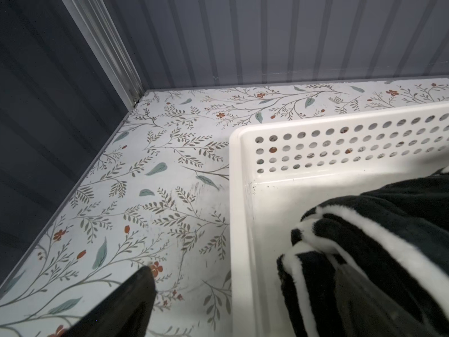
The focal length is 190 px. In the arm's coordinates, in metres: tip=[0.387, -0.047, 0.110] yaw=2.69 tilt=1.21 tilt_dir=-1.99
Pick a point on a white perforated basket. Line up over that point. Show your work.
White perforated basket: at (241, 204)
Going straight down, the gripper lands at: (246, 285)
Gap right in the image ≈ -0.003 m
Gap up in the image ≈ 0.050 m
Image right, in the arm's axes = (cos(yaw), sin(yaw)) = (cos(2.69), sin(2.69)) = (-0.900, 0.436)
Image up, in the arm's axes = (-sin(yaw), cos(yaw)) = (-0.436, -0.900)
Move = gap right × image right + gap up × image up = -0.003 × (-0.900, 0.436) + 0.050 × (-0.436, -0.900) = (-0.019, -0.046) m
Target = tip + move = (0.387, -0.047) + (-0.019, -0.046) = (0.368, -0.093) m
Length of the move = √((-0.019)² + (-0.046)²) = 0.050 m
Lined up already (within 0.02 m)? 0.050 ≥ 0.02, so no
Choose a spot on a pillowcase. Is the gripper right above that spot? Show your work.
Pillowcase: at (410, 233)
Going straight down, the gripper lands at: (246, 285)
Gap right in the image ≈ 0.089 m
Gap up in the image ≈ 0.015 m
Image right, in the arm's axes = (cos(yaw), sin(yaw)) = (cos(2.69), sin(2.69)) = (-0.900, 0.436)
Image up, in the arm's axes = (-sin(yaw), cos(yaw)) = (-0.436, -0.900)
Move = gap right × image right + gap up × image up = 0.089 × (-0.900, 0.436) + 0.015 × (-0.436, -0.900) = (-0.087, 0.025) m
Target = tip + move = (0.387, -0.047) + (-0.087, 0.025) = (0.300, -0.022) m
Length of the move = √((-0.087)² + 0.025²) = 0.091 m
Lined up (within 0.02 m)? 0.091 ≥ 0.02, so no
